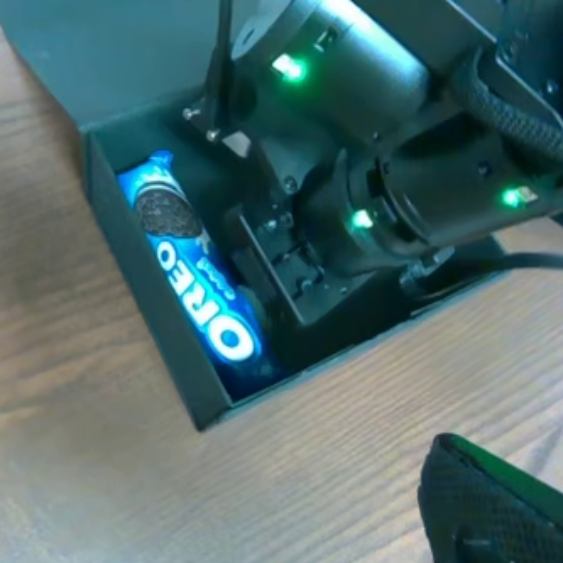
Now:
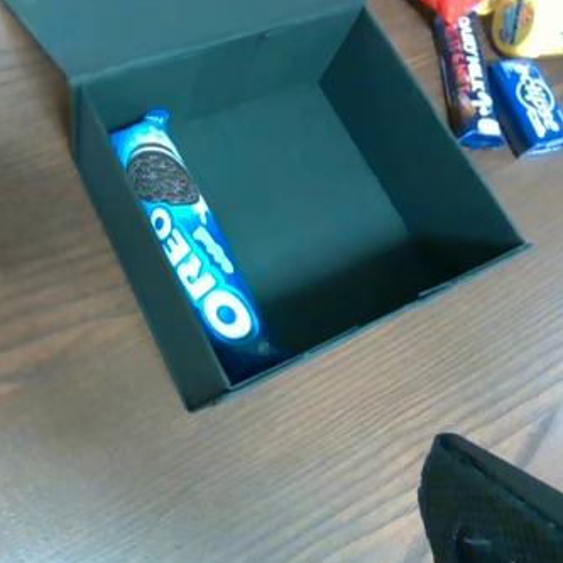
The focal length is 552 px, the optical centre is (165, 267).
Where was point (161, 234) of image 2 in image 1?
[167, 265]
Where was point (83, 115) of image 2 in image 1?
[93, 158]
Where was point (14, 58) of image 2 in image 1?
[31, 107]
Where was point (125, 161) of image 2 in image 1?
[132, 199]
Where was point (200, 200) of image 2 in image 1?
[203, 233]
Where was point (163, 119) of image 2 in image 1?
[167, 159]
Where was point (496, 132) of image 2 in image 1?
hidden
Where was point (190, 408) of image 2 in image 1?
[199, 428]
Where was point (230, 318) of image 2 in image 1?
[234, 342]
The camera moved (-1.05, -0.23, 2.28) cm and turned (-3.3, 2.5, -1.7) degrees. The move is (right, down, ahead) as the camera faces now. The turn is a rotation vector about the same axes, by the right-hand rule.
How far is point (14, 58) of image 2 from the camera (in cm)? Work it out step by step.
In image 1: (31, 107)
Lens distortion: small
Without the rotation = (31, 107) rotated by (3.3, -2.5, 1.7) degrees = (8, 65)
Parallax in y = 65 − 58 = 7 px, too small to triangulate
Depth ≈ 38.7 cm
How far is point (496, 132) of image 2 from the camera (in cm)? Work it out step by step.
In image 1: hidden, so can't triangulate
Depth ≈ 40.6 cm
